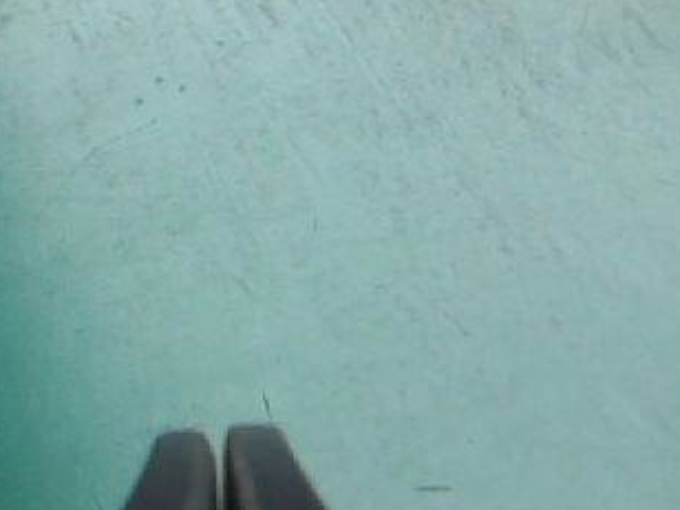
What's the depth of the spot at (338, 54) in this frame?

0.408 m

The spot at (365, 25) is how far from the camera?

0.418 m

How far is the spot at (575, 206) from me, looking through this camera?

0.359 m

Camera-to-spot at (347, 431) range?

0.307 m

For this photo, is the spot at (491, 489) or the spot at (606, 246) closer to the camera?

the spot at (491, 489)

